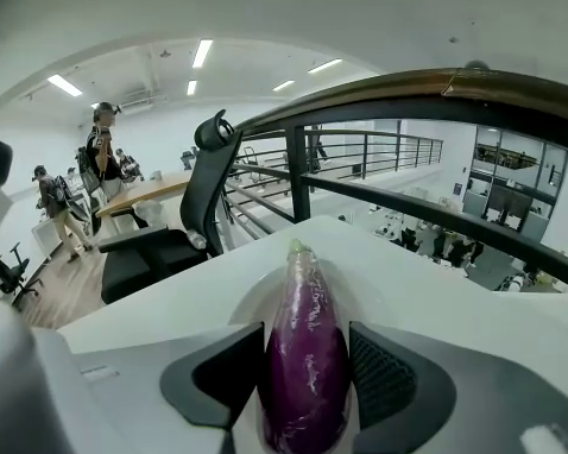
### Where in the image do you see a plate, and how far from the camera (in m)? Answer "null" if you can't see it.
250,306, 0.16 metres

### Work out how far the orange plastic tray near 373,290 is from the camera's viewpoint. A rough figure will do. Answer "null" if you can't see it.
null

